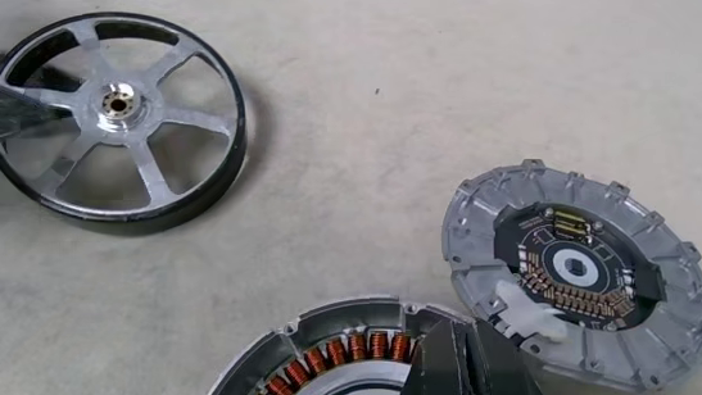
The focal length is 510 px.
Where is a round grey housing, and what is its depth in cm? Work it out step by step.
Pixel: (578, 271)
Edges: (465, 182), (696, 367)
Apparent size = sqrt((696 - 465)^2 + (367 - 182)^2) = 296 px
Actual size: about 8.6 cm
Distance = focal length * actual size / apparent size = 510 * 8.6 / 296 = 14.8 cm
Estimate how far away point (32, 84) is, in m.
0.180
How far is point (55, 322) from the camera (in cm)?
15.8
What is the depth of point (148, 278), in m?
0.167
